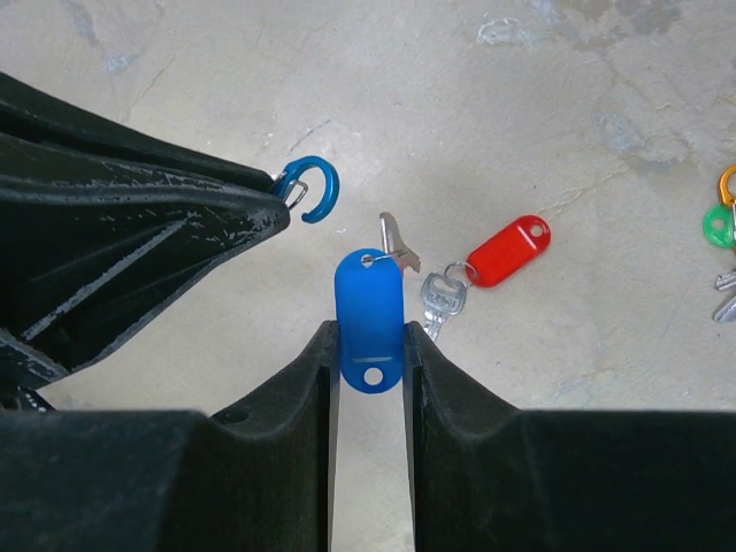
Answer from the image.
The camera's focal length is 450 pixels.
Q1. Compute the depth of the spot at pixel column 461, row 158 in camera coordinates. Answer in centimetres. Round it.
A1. 24 cm.

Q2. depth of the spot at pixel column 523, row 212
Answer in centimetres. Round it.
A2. 24 cm.

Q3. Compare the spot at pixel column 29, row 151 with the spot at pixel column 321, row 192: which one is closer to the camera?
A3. The spot at pixel column 29, row 151.

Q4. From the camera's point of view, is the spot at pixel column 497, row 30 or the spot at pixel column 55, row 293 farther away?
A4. The spot at pixel column 497, row 30.

